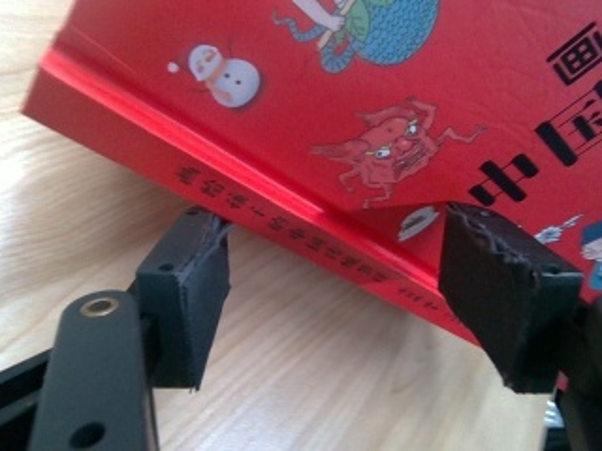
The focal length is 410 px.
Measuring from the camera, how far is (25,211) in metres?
0.138

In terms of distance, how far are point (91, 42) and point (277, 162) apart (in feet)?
0.144

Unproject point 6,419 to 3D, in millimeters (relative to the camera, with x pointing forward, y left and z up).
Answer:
(56, 41, -27)

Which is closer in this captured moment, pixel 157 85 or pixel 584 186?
pixel 157 85

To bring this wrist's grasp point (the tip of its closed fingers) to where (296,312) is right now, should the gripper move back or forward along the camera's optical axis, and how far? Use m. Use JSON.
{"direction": "forward", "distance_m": 0.087}

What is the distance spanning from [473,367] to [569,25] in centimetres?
25.0

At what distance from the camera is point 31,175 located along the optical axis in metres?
0.144

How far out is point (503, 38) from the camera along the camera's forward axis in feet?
0.261

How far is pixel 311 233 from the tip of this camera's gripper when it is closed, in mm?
13

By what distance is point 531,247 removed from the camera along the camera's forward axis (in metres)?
0.078

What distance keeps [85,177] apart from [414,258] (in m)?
0.126

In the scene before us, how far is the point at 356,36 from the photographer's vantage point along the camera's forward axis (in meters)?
0.078

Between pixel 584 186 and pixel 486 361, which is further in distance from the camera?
pixel 486 361

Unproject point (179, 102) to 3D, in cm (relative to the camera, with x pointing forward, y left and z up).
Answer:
(8.4, 2.5, 2.6)

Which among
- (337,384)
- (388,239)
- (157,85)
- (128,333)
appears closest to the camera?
(128,333)

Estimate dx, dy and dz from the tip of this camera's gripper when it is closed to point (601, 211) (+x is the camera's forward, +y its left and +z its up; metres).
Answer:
(0.007, -0.079, 0.011)

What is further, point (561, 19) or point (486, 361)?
point (486, 361)

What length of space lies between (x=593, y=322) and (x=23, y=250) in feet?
0.508

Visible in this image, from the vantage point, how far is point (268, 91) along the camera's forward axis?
8.4cm

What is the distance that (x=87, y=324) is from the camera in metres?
0.063

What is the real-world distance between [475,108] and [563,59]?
0.018m

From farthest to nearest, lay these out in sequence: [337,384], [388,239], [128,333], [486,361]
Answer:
[486,361], [337,384], [388,239], [128,333]

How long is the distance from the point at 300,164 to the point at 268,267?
0.110 metres

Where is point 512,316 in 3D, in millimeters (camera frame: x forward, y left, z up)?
(74, -38, -17)

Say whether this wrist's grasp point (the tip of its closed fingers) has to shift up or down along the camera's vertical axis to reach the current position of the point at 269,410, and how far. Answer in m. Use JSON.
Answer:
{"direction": "down", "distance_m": 0.071}

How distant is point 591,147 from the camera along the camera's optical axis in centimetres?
10.9

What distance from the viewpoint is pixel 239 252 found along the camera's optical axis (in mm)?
191
